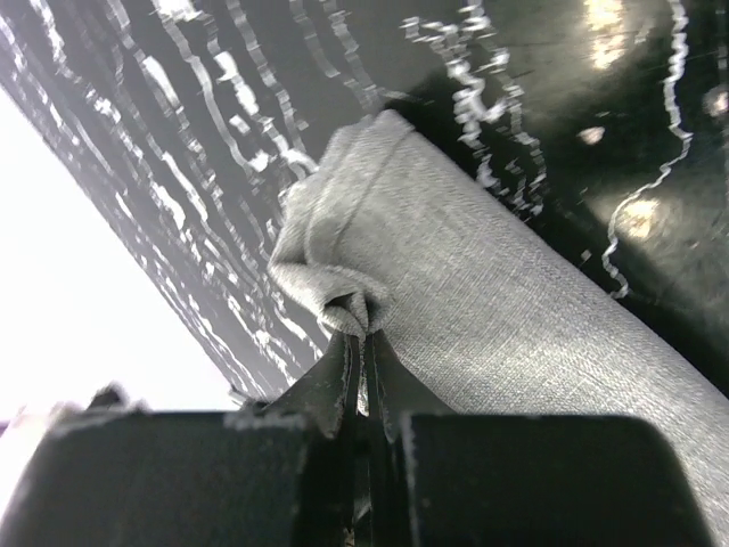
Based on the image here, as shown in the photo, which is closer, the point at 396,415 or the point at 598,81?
the point at 396,415

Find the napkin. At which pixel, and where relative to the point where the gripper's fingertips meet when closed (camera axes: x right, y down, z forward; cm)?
[489,298], offset (4.1, -1.3, -0.3)

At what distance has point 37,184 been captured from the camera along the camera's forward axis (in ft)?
1.71

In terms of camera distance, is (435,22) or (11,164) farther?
(11,164)

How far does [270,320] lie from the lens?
369mm

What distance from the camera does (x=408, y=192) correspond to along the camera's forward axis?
0.15m

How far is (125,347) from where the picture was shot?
60.9 cm

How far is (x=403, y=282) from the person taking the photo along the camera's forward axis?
0.15 m

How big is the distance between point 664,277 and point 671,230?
0.02 metres

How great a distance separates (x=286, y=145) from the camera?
20.8cm

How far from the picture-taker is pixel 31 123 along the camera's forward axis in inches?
18.96

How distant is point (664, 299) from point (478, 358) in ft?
0.19

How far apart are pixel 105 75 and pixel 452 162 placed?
0.26m

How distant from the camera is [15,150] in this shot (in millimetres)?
504

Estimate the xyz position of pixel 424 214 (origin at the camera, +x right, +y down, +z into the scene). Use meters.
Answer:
(0.018, -0.021, 0.149)

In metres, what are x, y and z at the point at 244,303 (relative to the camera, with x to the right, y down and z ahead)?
(-0.108, 0.022, 0.388)

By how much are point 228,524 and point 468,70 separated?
0.430ft
